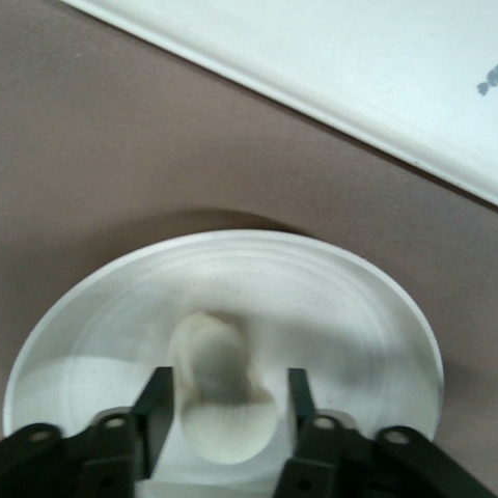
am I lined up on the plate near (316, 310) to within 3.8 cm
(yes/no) No
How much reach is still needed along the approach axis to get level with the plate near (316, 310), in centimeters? 2.1
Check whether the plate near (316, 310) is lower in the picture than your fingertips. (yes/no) No
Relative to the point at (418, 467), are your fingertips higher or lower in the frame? Higher
